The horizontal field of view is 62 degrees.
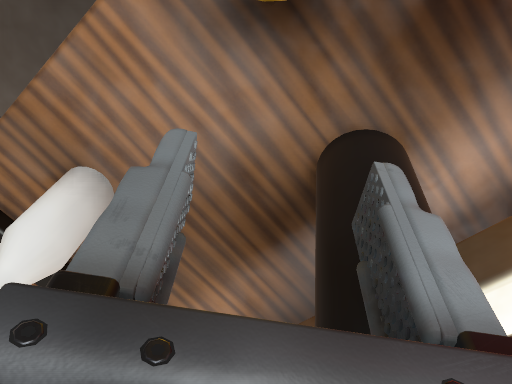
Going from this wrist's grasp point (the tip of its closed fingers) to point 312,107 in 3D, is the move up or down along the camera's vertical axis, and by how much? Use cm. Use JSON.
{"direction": "up", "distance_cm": 5.5}

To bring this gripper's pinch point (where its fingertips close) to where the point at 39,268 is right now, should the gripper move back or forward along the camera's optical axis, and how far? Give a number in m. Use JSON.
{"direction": "forward", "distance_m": 0.118}

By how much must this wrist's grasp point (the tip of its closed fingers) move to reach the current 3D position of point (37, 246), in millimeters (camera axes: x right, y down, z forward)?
(-147, 39, 118)

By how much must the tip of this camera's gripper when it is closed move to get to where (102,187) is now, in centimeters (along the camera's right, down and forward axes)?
(-13.0, 0.1, 18.7)

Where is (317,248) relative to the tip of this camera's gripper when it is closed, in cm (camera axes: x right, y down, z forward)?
(2.5, 3.4, 7.6)

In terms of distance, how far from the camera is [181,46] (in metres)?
0.287

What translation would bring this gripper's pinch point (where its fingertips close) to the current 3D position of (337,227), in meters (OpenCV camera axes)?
(0.033, 0.022, 0.063)

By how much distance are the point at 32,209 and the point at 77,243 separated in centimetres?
3.8

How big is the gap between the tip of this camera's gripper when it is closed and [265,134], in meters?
0.163

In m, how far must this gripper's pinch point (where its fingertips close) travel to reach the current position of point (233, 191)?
0.189

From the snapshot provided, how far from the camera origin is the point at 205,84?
29.8 cm

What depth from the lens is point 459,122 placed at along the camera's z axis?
0.290 metres

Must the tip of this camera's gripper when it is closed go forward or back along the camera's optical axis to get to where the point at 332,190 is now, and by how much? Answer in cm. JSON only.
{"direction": "forward", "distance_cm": 9.8}

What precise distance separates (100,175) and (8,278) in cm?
11.3

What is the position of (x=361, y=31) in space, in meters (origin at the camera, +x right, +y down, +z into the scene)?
(0.066, -0.101, 0.268)

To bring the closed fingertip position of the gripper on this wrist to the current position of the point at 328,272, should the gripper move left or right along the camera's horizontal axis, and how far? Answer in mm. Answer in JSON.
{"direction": "right", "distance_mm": 25}

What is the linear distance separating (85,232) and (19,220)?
0.150 feet

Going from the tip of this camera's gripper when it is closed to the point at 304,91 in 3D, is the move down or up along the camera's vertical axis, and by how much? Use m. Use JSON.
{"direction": "up", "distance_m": 0.065}

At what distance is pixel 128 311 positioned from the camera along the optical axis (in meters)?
0.064

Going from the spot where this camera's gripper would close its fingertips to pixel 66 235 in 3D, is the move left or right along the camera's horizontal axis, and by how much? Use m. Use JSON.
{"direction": "left", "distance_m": 0.137}
